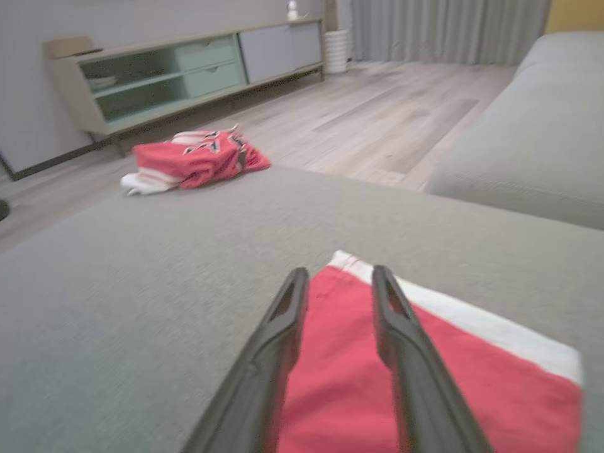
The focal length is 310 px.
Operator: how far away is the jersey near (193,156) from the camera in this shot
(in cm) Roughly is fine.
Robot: Around 48 cm
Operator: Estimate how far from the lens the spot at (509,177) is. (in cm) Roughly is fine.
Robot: Around 46 cm
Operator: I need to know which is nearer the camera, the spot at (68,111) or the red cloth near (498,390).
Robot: The red cloth near (498,390)
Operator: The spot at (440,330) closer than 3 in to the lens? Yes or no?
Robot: No
